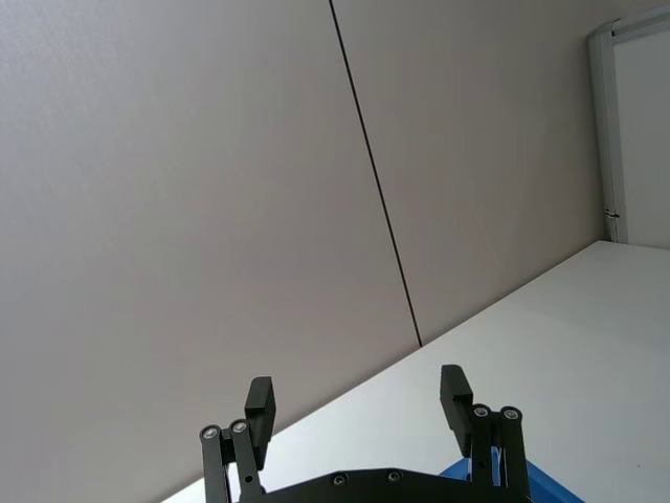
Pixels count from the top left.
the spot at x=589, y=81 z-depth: 68.7 centimetres
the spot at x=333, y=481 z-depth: 12.3 centimetres
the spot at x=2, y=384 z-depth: 39.1 centimetres
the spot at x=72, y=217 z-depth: 39.7 centimetres
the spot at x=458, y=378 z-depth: 16.6 centimetres
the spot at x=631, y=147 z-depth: 65.0 centimetres
